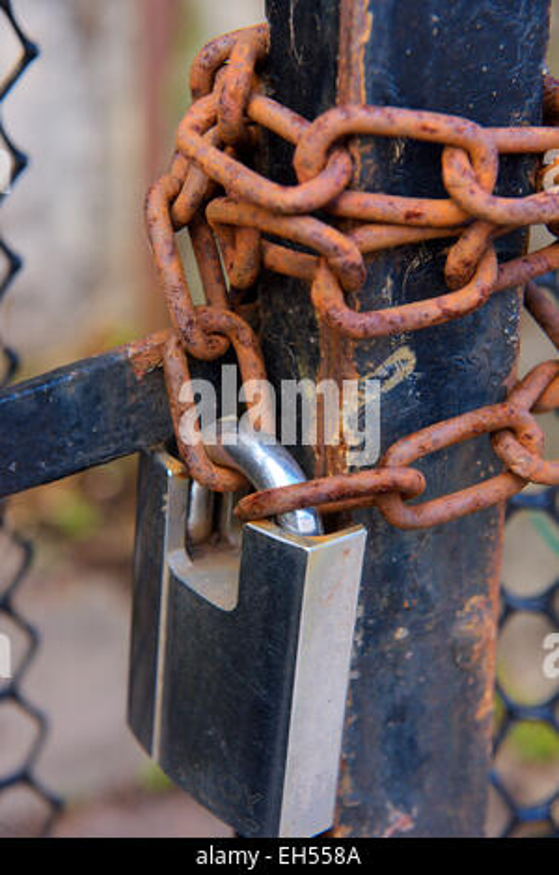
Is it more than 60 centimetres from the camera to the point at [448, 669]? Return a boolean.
false
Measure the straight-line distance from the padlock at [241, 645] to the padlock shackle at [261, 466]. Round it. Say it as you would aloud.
four centimetres
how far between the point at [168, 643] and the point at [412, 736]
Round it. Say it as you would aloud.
six centimetres
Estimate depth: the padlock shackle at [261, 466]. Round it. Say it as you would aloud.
thirty-three centimetres
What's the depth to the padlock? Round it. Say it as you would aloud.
thirty-four centimetres
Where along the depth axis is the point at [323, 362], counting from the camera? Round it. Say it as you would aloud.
thirty-three centimetres
